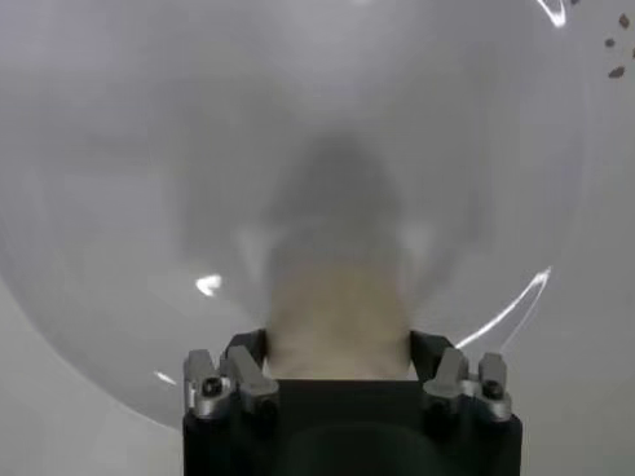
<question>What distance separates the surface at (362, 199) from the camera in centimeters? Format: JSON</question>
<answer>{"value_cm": 24.2}</answer>
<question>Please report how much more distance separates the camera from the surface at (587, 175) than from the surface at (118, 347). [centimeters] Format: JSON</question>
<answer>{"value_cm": 3.4}</answer>
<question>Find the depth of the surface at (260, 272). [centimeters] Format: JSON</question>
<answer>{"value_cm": 24.1}</answer>
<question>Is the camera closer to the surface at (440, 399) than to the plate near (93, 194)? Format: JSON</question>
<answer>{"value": true}</answer>
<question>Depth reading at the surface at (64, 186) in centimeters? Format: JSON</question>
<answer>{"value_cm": 21.8}</answer>
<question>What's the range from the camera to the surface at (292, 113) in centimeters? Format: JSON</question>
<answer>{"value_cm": 23.4}</answer>
